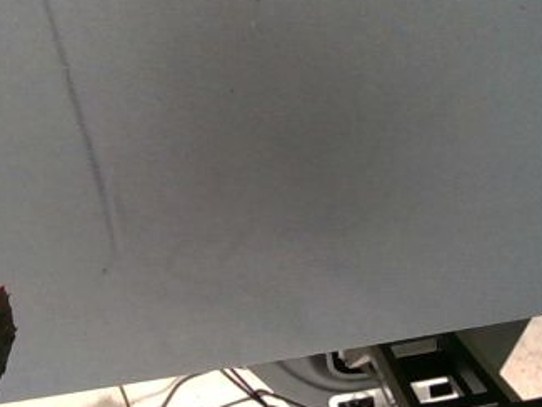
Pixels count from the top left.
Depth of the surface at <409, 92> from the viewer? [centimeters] Roughly 26.6 cm.
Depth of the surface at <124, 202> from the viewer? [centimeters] Roughly 27.3 cm.
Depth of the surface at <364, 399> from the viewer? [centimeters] Roughly 112.1 cm.
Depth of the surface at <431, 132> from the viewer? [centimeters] Roughly 27.5 cm.
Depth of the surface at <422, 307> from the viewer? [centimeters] Roughly 31.6 cm.
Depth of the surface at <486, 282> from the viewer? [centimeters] Roughly 31.3 cm.
